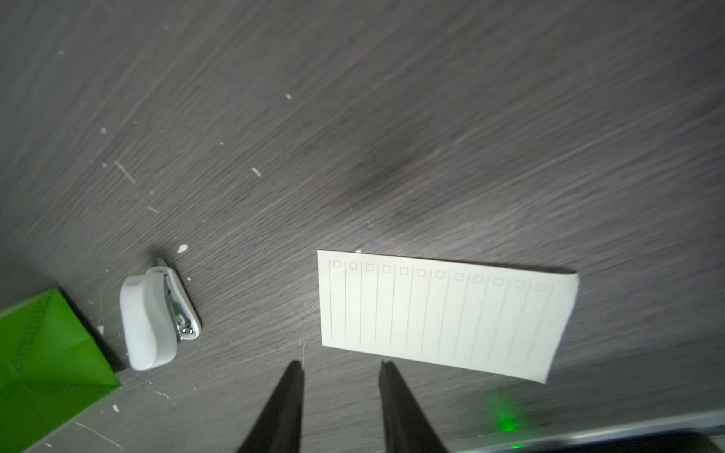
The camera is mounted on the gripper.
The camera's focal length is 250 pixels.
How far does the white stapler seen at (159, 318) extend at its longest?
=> I'd say 5.8 cm.
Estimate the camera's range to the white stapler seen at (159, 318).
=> It's 16.7 cm away.
